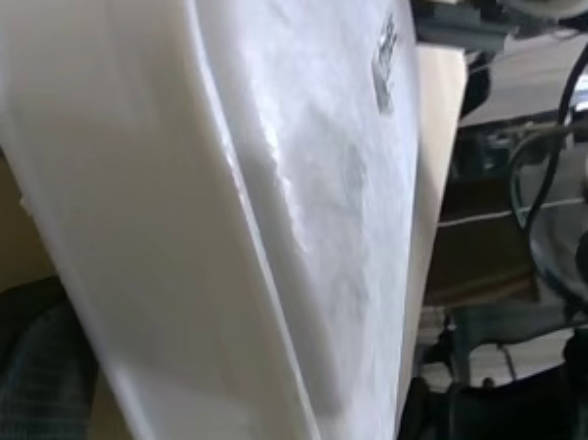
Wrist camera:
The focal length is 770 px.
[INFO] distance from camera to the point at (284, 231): 0.071 m
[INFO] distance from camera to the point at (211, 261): 0.071 m
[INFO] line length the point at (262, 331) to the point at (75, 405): 0.026 m
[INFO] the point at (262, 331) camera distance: 0.074 m
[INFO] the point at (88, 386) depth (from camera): 0.088 m
